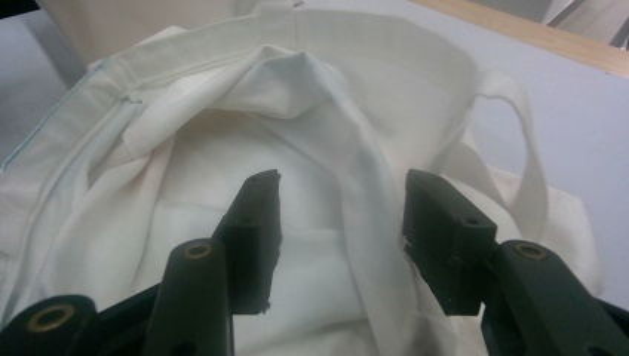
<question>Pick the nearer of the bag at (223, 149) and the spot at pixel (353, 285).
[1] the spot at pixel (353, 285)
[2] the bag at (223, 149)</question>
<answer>[1] the spot at pixel (353, 285)</answer>
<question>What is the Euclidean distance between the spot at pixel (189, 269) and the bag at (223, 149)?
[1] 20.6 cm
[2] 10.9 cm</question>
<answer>[1] 20.6 cm</answer>
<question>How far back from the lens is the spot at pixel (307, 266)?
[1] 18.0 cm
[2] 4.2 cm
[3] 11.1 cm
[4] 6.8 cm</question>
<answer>[1] 18.0 cm</answer>
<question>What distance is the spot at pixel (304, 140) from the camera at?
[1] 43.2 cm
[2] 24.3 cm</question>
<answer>[2] 24.3 cm</answer>
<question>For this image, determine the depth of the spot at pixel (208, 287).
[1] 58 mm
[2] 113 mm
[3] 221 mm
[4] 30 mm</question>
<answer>[1] 58 mm</answer>
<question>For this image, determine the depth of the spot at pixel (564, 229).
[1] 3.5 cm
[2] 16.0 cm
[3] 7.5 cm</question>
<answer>[2] 16.0 cm</answer>
